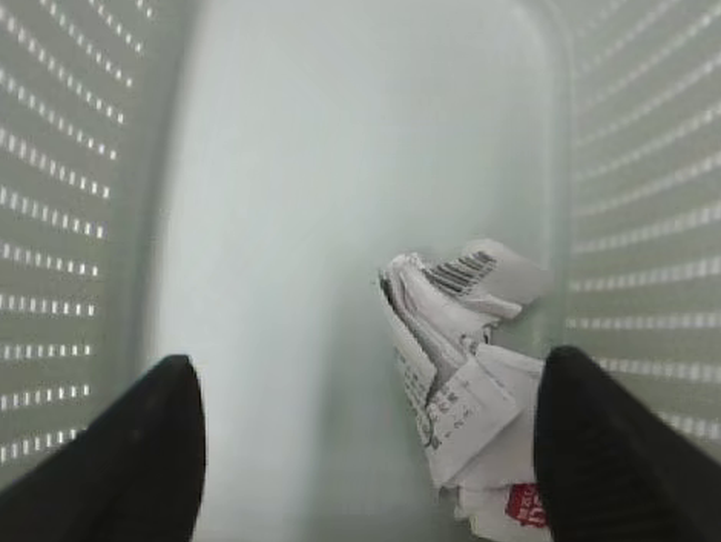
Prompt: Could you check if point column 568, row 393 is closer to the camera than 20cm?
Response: yes

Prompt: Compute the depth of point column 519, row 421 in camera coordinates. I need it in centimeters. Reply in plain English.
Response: Point column 519, row 421 sits 20.3cm from the camera.

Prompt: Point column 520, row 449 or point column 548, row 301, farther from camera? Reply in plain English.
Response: Of point column 520, row 449 and point column 548, row 301, the more remote from the camera is point column 548, row 301.

